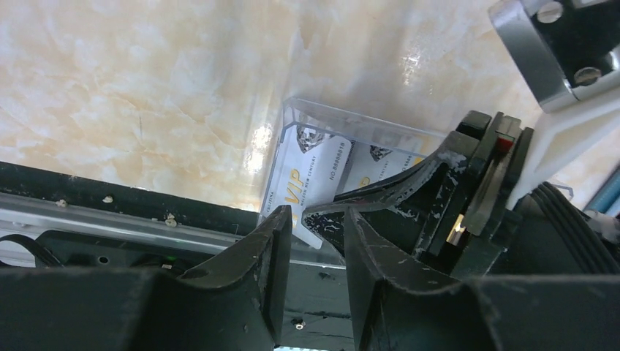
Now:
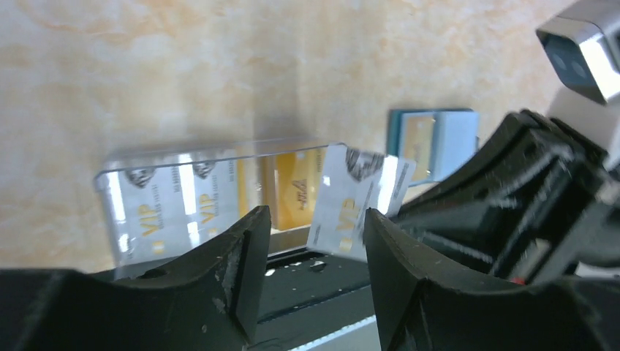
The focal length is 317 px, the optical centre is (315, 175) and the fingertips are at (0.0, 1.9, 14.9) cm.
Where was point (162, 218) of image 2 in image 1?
[305, 195]
